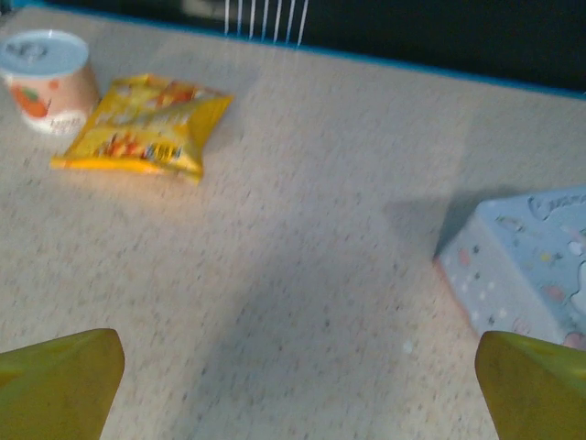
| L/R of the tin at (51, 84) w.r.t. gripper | left |
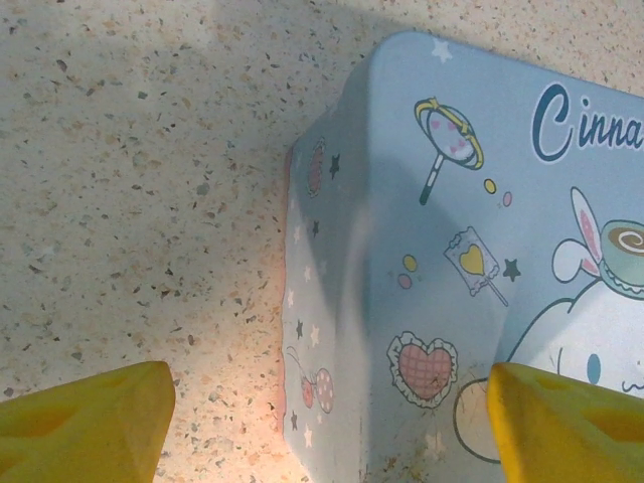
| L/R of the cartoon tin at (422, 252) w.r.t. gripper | right |
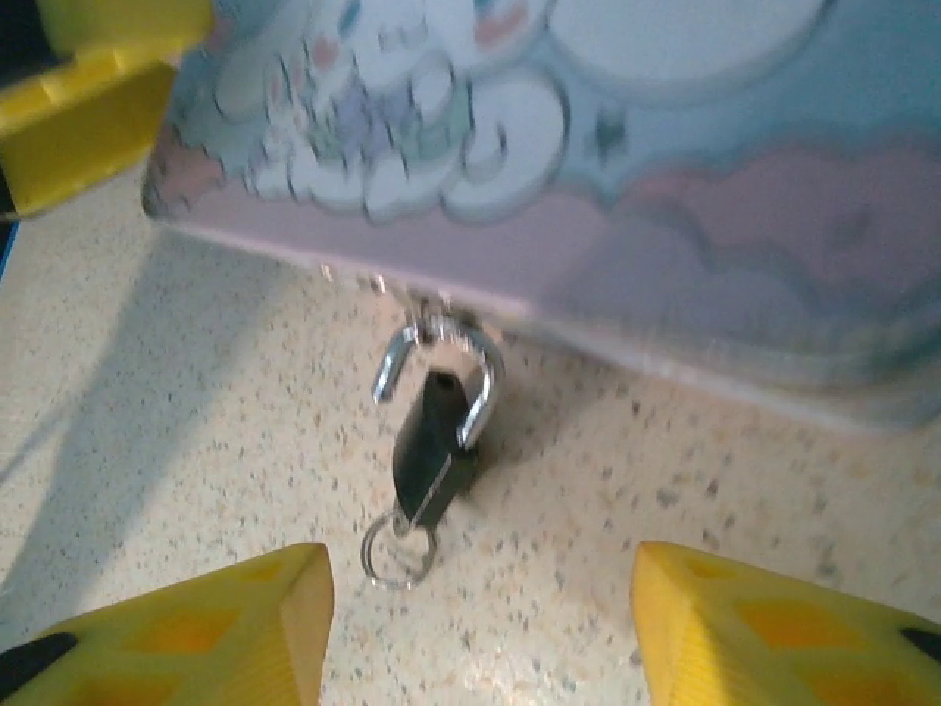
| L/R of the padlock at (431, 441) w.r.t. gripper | left |
